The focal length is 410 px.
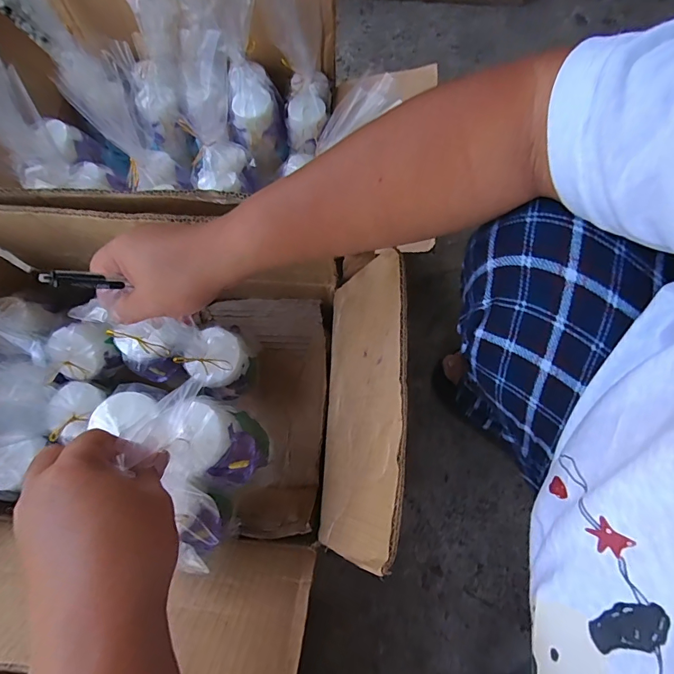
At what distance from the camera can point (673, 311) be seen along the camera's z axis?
215 mm

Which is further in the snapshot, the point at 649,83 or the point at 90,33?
the point at 90,33

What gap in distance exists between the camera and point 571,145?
20.5 centimetres

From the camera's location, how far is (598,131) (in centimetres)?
19.2

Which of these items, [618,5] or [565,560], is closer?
[565,560]

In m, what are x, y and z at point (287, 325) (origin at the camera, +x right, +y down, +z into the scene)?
(-0.061, -0.015, 0.507)

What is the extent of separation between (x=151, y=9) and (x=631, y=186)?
0.515 metres

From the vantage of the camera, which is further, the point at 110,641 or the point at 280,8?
the point at 280,8

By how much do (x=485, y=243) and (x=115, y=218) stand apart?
0.293 m

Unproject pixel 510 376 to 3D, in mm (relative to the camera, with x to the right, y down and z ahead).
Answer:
(116, 26, 275)

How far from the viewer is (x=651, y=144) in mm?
177

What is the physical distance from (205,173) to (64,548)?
15.39 inches

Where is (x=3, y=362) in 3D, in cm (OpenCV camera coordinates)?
(-27.8, 2.1, 34.3)

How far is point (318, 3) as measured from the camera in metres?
0.451

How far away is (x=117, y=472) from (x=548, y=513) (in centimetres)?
22.2

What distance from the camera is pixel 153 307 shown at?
27.7 cm

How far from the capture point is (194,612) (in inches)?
12.25

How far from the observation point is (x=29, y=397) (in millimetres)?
349

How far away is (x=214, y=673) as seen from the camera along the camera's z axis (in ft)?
0.870

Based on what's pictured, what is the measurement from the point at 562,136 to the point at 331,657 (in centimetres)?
62.1

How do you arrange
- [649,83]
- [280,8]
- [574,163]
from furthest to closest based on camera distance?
[280,8]
[574,163]
[649,83]

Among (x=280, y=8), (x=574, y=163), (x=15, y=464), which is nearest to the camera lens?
(x=574, y=163)

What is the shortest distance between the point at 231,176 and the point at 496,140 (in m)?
0.315
